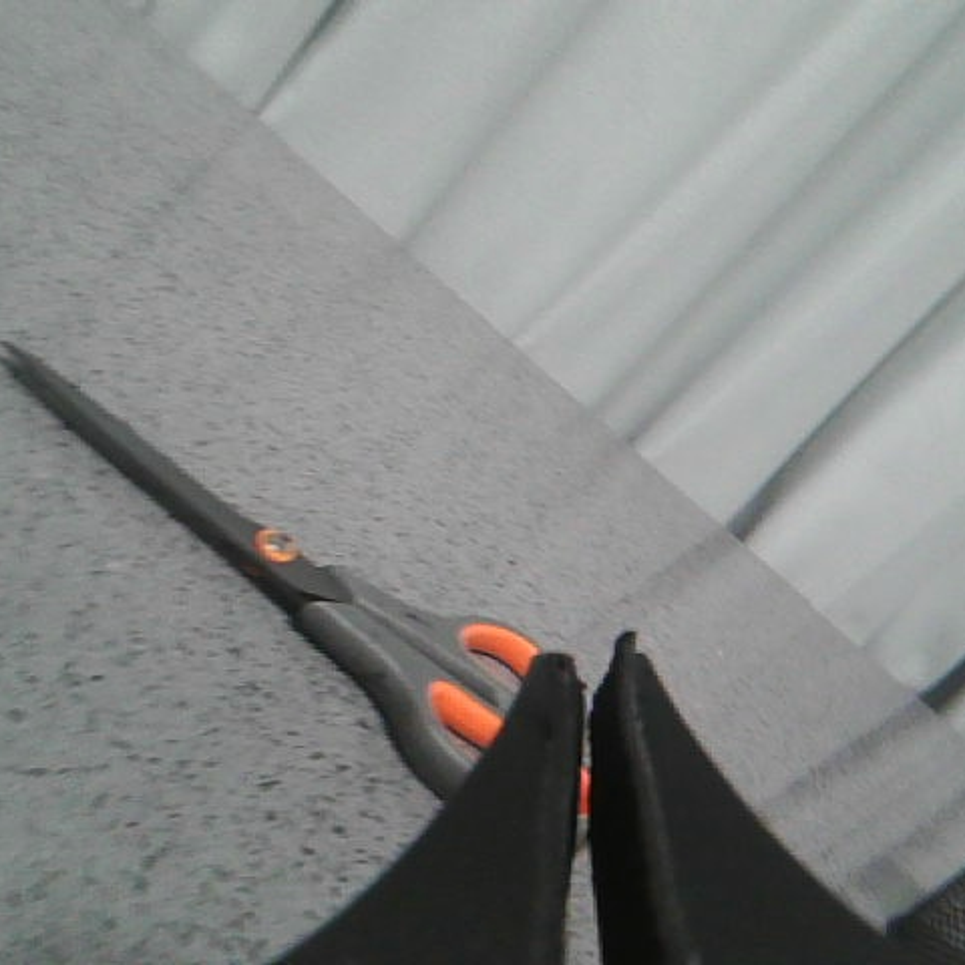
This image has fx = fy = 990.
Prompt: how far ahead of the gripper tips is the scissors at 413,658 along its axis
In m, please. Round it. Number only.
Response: 0.13

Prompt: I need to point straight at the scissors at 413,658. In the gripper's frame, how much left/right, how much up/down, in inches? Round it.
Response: 2 to the left, 3 down

